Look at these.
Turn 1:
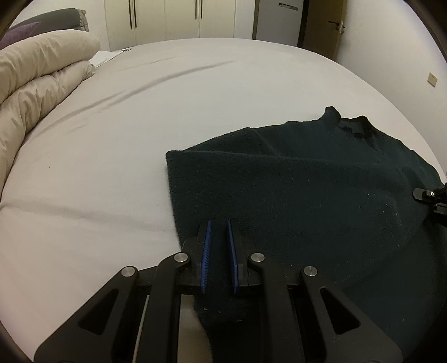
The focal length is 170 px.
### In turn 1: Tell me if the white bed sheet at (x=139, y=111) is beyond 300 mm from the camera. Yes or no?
No

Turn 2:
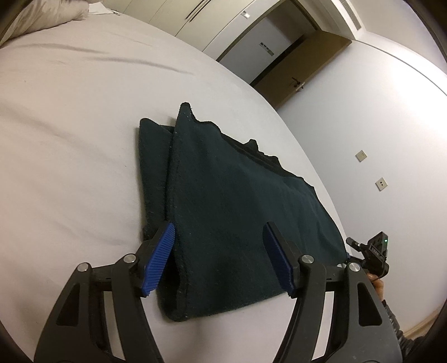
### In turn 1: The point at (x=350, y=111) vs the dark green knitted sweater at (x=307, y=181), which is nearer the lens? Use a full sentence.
In the depth comparison of the point at (x=350, y=111) and the dark green knitted sweater at (x=307, y=181), the closer one is the dark green knitted sweater at (x=307, y=181).

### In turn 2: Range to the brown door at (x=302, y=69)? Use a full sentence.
The brown door at (x=302, y=69) appears at a camera distance of 1952 mm.

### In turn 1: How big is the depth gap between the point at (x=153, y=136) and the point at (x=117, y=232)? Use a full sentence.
Measured from the camera, the point at (x=153, y=136) sits behind the point at (x=117, y=232) by 71 mm.

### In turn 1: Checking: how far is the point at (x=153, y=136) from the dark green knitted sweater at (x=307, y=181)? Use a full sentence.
The 3D distance between the point at (x=153, y=136) and the dark green knitted sweater at (x=307, y=181) comes to 171 mm.

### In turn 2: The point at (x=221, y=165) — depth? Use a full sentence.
The range from the camera to the point at (x=221, y=165) is 245 mm.

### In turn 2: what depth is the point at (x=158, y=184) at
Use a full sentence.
Along the camera's viewing axis, the point at (x=158, y=184) is 163 mm out.

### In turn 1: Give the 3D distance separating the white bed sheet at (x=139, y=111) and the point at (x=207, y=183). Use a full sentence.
The distance from the white bed sheet at (x=139, y=111) to the point at (x=207, y=183) is 184 mm.

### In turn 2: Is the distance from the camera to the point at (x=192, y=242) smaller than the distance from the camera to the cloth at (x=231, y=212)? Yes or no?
Yes

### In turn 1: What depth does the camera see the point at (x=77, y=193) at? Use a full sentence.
The distance between the lens and the point at (x=77, y=193) is 138 mm.

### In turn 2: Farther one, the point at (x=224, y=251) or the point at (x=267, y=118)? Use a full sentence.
Of the two, the point at (x=224, y=251) and the point at (x=267, y=118), the farther is the point at (x=267, y=118).

